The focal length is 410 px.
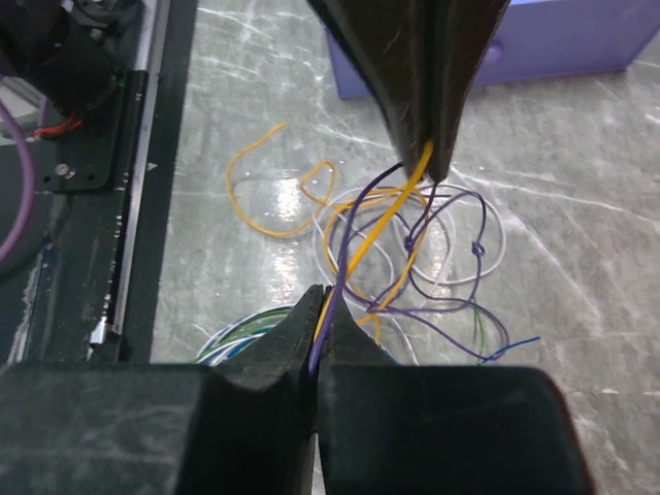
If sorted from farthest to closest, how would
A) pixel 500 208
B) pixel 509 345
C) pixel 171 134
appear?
pixel 171 134 → pixel 500 208 → pixel 509 345

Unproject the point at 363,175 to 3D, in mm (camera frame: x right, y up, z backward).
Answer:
(20, 53, -311)

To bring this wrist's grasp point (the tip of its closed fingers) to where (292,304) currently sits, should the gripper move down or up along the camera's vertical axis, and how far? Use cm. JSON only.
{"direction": "down", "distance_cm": 2.3}

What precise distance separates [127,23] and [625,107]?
42.9 centimetres

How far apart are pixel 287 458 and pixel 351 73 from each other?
28.9 cm

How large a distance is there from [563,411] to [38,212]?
40.5cm

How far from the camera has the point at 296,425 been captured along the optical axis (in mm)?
62

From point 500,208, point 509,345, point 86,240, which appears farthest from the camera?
point 86,240

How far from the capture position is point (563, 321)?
26.6cm

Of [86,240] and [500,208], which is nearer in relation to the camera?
[500,208]

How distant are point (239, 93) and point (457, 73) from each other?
288 mm

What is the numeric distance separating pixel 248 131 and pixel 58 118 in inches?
6.75

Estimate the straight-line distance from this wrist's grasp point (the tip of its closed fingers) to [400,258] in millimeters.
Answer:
151

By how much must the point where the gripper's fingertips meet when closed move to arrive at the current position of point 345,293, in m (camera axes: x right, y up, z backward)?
(0.011, -0.016, -0.140)

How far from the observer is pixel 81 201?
1.097 ft

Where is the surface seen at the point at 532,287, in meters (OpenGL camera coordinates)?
(0.132, -0.028, -0.274)

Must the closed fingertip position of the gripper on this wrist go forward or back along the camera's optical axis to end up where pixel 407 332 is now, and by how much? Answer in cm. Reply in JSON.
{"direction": "forward", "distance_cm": 12.8}

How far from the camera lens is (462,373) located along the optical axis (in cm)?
3.3

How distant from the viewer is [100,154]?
0.34 metres

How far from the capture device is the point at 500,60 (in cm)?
28.5

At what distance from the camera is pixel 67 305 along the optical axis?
31.1 centimetres

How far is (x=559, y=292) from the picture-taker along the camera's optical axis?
0.890ft

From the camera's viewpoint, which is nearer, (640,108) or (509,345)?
(509,345)

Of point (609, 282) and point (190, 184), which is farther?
point (190, 184)

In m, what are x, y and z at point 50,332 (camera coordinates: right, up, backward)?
(-0.220, -0.067, -0.307)

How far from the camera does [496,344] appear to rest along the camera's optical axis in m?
0.27

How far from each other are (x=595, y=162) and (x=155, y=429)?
1.106 feet
